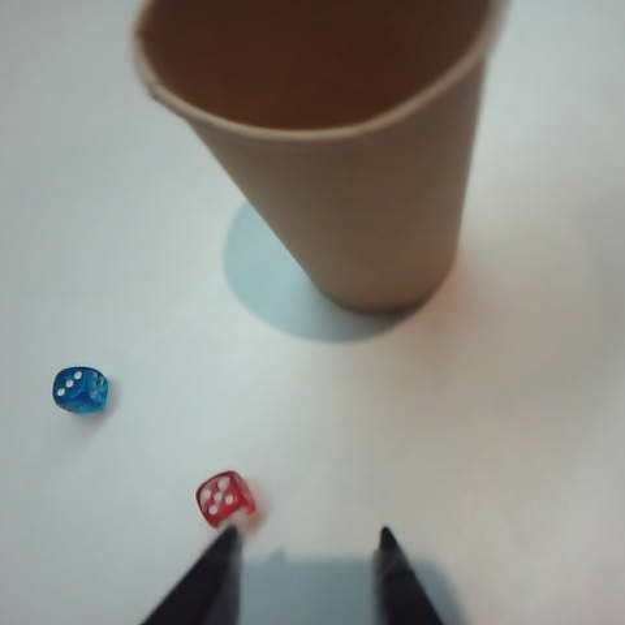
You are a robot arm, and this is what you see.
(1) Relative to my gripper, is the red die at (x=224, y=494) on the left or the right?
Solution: left
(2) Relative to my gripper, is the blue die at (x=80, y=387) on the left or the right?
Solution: left
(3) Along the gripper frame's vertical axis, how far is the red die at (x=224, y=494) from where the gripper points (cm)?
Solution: 4.2 cm down
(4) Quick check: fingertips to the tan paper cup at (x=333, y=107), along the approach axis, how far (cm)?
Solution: approximately 11.9 cm
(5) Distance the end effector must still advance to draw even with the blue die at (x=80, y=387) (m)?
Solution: approximately 0.082 m
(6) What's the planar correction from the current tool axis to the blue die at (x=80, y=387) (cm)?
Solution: 7.8 cm left, 2.8 cm down
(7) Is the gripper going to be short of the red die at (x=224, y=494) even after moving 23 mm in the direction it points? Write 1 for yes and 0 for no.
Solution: 1
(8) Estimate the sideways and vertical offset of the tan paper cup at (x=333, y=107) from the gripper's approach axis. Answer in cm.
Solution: 0.1 cm left, 4.8 cm up
